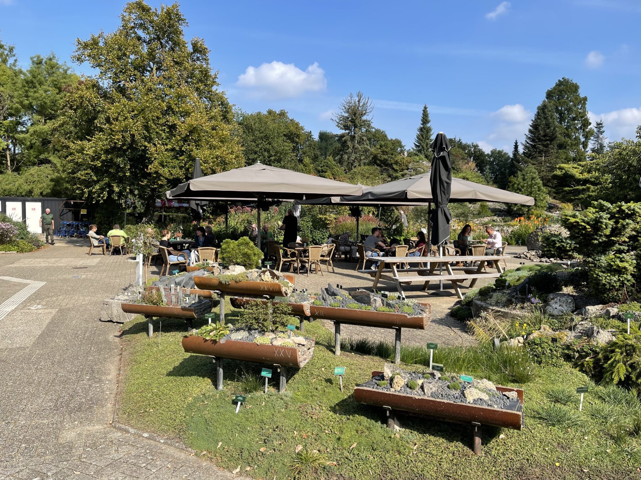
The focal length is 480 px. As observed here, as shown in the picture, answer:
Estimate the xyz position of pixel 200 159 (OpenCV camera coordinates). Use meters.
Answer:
(-4.74, -3.20, 19.02)

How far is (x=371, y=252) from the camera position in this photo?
36.5 ft

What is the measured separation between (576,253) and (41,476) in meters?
6.14

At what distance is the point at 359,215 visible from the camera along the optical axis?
51.1 ft

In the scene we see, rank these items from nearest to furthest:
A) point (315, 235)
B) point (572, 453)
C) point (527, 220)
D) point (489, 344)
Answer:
1. point (572, 453)
2. point (489, 344)
3. point (315, 235)
4. point (527, 220)

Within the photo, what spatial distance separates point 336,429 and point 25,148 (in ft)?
130

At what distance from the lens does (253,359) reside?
4.25 m

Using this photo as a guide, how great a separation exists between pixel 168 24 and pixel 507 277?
63.2ft

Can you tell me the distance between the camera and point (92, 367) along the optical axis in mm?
5488

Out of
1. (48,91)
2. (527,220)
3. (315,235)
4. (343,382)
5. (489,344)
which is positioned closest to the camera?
(343,382)

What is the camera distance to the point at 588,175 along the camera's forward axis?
93.6ft

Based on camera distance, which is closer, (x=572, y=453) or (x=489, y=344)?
(x=572, y=453)

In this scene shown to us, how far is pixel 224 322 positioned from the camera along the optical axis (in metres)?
5.74

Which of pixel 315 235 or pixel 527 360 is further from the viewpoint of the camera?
pixel 315 235

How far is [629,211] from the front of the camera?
19.3 ft

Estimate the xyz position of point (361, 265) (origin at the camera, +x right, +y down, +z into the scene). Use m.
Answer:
(1.18, 0.71, 13.67)

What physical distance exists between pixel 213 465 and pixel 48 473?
43.8 inches

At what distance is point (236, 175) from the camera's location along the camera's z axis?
910 centimetres

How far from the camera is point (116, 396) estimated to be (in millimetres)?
4715

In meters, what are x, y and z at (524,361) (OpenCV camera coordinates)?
(1.99, 1.19, 4.70)

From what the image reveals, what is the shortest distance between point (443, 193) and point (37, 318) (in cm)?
698

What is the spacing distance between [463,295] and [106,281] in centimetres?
770

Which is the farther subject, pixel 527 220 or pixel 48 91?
pixel 48 91
